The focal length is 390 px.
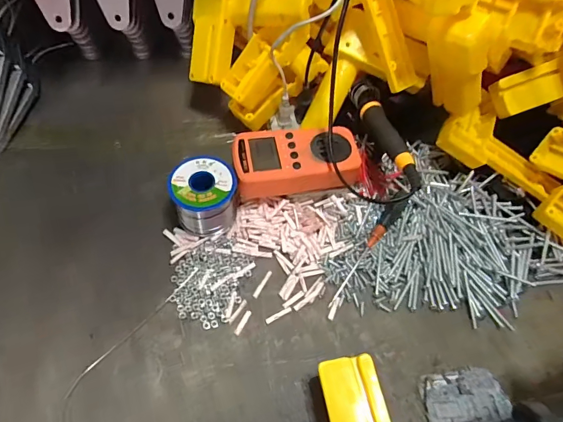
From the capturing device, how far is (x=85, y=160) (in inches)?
17.96

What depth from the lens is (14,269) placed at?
1.231 feet

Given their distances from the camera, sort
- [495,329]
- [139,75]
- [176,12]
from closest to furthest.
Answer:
[495,329] < [176,12] < [139,75]

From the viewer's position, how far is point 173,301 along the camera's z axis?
36.8 cm

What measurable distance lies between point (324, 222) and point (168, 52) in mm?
371

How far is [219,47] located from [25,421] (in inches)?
16.22

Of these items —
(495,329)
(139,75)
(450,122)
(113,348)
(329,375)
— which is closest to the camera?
(329,375)

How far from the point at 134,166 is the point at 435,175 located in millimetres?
355

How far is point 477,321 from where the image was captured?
38.6 centimetres

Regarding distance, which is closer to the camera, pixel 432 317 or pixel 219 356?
pixel 219 356

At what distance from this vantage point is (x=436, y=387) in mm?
346

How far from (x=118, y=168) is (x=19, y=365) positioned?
0.228 metres

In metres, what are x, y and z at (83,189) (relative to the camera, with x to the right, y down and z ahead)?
(-0.230, -0.024, 0.437)

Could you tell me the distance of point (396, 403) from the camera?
0.342 metres

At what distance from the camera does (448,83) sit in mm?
410

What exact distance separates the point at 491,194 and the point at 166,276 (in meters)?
0.369

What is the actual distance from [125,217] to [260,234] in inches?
5.95

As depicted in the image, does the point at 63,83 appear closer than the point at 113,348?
No

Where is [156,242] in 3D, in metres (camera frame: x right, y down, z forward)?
(-0.132, 0.034, 0.402)

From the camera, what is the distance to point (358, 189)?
439 millimetres

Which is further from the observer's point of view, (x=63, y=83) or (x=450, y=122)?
(x=63, y=83)

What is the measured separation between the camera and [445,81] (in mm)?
411

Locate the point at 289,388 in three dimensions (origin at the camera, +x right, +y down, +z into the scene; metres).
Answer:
(0.006, 0.155, 0.339)
